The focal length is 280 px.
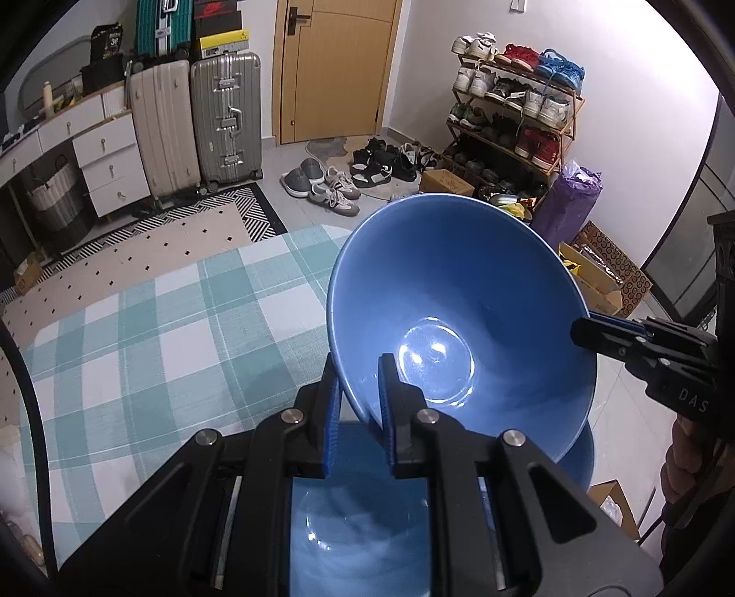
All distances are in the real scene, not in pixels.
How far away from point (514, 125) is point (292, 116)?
5.969ft

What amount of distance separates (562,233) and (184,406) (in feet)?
5.83

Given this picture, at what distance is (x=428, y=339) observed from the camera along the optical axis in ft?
0.64

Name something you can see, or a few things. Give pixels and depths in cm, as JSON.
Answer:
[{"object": "patterned rug", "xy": [138, 239], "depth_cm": 131.4}, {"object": "teal-and-white checked cloth", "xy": [161, 331], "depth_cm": 36.9}, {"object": "shoe rack", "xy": [510, 110], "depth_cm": 123.8}, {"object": "large blue bowl", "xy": [460, 294], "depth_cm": 20.2}]

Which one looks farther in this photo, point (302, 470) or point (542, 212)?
point (542, 212)

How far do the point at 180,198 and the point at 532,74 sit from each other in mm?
2293

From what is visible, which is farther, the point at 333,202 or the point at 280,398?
the point at 333,202

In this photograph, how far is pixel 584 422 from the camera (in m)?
0.11

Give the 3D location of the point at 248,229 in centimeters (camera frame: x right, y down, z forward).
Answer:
(-61.8, -31.7, 145.0)

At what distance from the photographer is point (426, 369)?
0.606ft

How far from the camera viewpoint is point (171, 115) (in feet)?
3.61

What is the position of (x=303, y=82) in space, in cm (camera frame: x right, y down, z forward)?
(-48.6, -176.9, 193.5)

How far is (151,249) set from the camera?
1274 millimetres

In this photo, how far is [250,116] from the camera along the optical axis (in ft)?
4.57

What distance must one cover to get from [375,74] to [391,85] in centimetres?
25.4

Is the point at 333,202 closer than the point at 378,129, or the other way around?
the point at 333,202

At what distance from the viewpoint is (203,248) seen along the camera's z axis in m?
1.32

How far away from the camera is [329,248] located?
54.4 centimetres
